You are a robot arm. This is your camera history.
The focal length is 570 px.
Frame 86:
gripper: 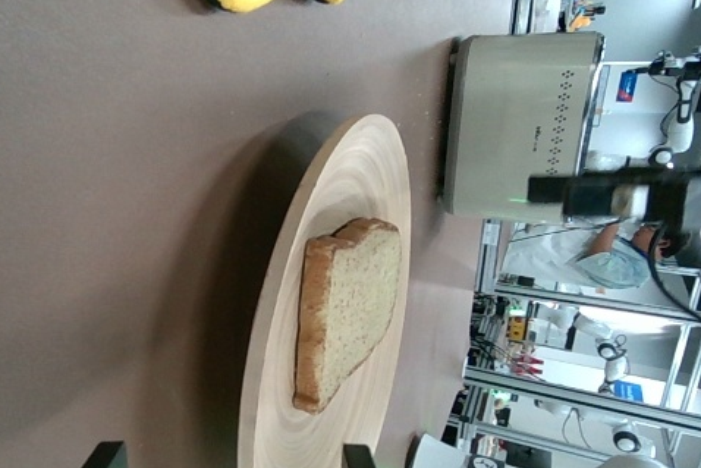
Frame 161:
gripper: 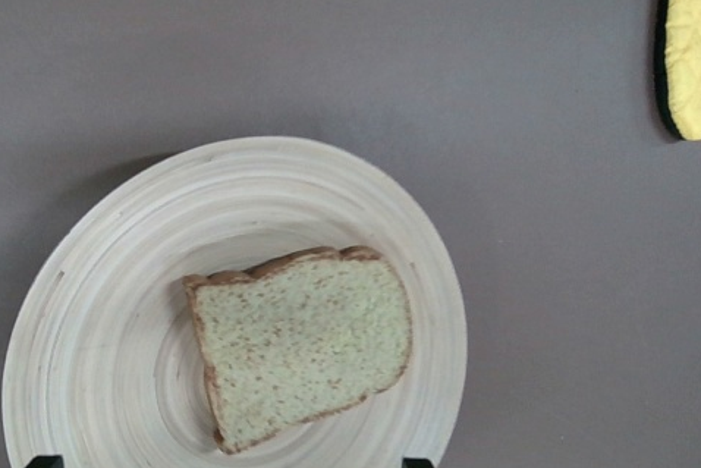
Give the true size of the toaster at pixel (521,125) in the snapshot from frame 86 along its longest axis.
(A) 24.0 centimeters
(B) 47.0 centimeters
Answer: A
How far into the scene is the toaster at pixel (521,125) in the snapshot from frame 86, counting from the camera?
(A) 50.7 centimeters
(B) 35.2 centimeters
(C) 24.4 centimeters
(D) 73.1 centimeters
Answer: D
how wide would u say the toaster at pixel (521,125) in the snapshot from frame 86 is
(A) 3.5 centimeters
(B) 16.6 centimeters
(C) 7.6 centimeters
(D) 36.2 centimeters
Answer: B
